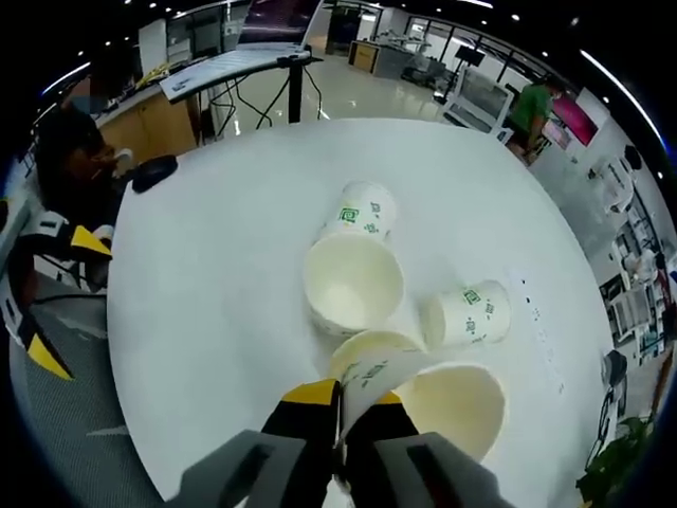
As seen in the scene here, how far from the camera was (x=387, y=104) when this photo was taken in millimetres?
2306

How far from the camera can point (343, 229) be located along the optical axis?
0.200 metres

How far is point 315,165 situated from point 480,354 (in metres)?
0.361

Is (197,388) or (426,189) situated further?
(426,189)

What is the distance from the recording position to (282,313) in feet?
0.707

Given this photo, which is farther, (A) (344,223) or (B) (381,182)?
(B) (381,182)

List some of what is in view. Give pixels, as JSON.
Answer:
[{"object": "tilted cup", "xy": [450, 407]}, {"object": "black mouse", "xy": [156, 171]}]

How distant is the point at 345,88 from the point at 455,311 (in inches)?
138.04

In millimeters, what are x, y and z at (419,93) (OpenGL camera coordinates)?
(1511, 3357, -3000)

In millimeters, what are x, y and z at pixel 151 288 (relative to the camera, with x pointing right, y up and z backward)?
(-228, -21, -199)

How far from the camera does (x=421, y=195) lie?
332 millimetres

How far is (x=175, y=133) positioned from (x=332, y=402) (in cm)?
188.3

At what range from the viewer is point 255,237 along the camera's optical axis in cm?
25.0

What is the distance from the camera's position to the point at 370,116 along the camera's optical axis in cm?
198.8

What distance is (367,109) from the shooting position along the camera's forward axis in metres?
2.092

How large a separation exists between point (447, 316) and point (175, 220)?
0.354 metres

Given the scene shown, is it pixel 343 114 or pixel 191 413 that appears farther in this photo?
pixel 343 114

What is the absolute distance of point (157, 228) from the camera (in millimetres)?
236
